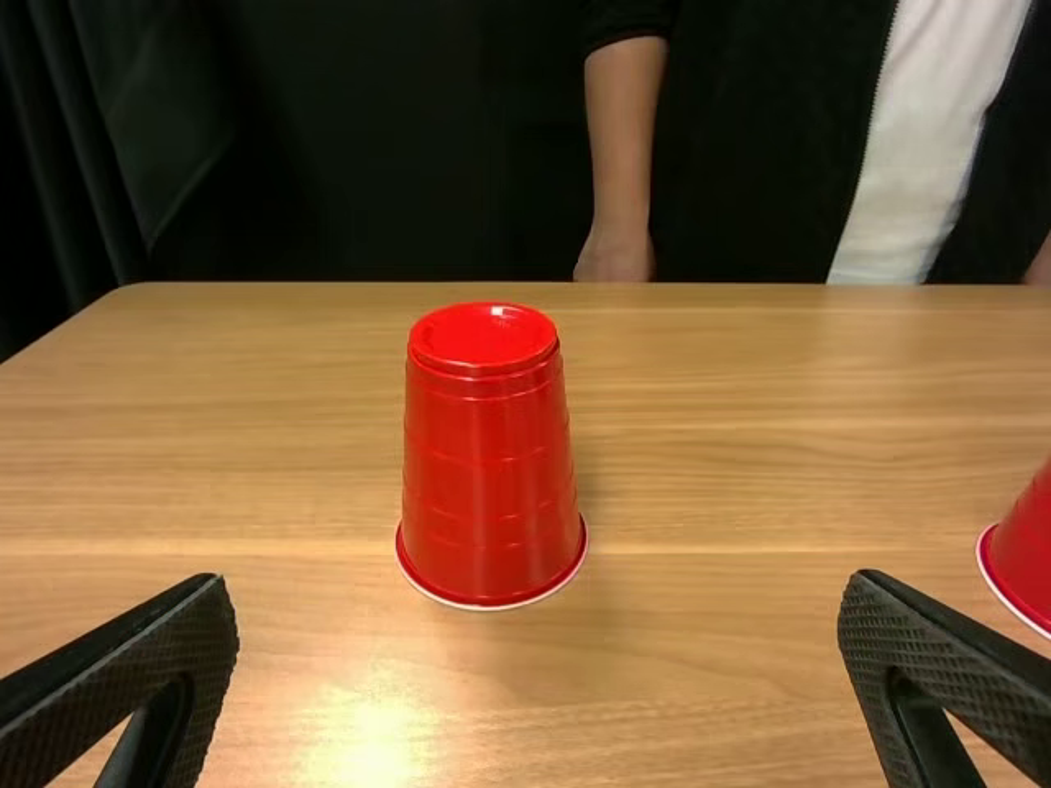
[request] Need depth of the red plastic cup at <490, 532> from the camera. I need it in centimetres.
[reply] approximately 26.9 centimetres
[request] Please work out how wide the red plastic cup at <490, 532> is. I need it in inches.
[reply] approximately 2.8 inches
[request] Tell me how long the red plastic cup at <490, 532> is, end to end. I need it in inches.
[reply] approximately 5.3 inches
